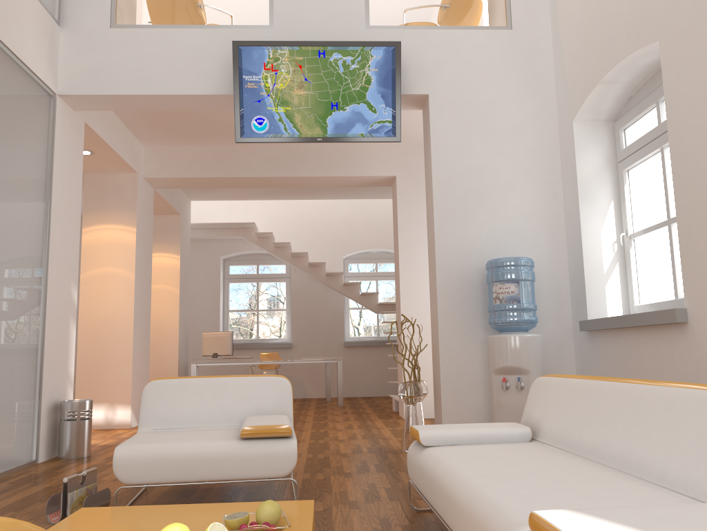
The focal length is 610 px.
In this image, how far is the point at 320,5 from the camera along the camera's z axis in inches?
212

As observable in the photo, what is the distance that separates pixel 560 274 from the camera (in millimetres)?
5127

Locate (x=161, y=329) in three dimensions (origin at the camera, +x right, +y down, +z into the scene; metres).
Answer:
(-2.91, 0.97, 9.31)

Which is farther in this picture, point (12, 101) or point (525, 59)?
point (525, 59)

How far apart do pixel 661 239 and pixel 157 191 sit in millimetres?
6140

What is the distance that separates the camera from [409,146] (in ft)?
25.6

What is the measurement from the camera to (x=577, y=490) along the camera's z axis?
5.97 feet

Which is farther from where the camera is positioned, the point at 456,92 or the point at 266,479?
the point at 456,92

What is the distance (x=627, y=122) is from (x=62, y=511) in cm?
459

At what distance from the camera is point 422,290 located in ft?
24.7

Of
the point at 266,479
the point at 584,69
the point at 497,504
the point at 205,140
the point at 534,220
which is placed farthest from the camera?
the point at 205,140

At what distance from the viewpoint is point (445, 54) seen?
211 inches

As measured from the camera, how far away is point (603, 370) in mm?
4517

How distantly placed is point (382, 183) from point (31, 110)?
4.40 m

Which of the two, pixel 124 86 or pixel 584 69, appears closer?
pixel 584 69

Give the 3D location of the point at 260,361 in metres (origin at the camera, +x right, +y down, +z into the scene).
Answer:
(-1.38, 1.42, 9.08)

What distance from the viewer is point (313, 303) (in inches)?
449

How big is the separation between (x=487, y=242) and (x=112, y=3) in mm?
3831

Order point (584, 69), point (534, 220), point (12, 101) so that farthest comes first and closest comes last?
point (534, 220), point (584, 69), point (12, 101)

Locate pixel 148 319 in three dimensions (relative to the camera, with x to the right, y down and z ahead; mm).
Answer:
(-2585, 673, 7706)

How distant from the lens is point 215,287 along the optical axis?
11.4m

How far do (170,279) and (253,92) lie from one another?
5075 mm

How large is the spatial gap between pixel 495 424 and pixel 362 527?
798 mm
